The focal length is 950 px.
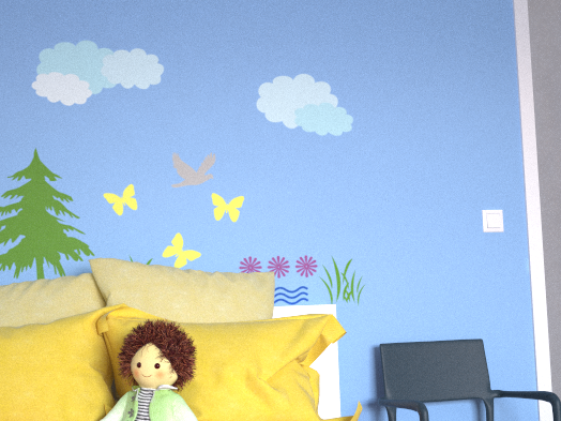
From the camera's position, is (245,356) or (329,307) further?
(329,307)

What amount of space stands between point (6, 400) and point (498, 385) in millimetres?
1796

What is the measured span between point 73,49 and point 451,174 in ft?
4.49

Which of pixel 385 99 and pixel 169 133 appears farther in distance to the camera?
pixel 385 99

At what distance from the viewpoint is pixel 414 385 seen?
3.16 m

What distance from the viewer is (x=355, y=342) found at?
10.5ft

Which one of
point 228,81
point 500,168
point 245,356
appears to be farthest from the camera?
point 500,168

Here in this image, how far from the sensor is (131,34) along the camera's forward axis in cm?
314

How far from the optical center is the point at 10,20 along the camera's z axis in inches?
120

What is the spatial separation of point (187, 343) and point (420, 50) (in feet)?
5.32

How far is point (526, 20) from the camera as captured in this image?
3516 mm

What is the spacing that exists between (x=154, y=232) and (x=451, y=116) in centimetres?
115

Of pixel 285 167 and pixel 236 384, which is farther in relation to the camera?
pixel 285 167

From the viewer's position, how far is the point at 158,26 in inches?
125

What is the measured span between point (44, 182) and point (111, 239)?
277mm

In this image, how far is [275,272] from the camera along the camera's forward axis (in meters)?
3.17

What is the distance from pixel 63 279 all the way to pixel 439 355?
4.24ft

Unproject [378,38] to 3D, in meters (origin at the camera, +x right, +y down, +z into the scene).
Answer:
(0.35, -0.61, 3.37)

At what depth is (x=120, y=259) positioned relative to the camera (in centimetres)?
282

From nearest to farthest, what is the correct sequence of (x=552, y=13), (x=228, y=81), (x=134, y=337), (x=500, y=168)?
1. (x=134, y=337)
2. (x=228, y=81)
3. (x=500, y=168)
4. (x=552, y=13)

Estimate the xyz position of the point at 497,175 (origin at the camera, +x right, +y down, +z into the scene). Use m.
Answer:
(0.78, -0.13, 3.42)

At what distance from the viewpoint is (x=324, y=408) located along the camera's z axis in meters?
3.07

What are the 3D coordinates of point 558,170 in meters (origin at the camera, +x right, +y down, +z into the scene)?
(1.52, -0.22, 5.20)
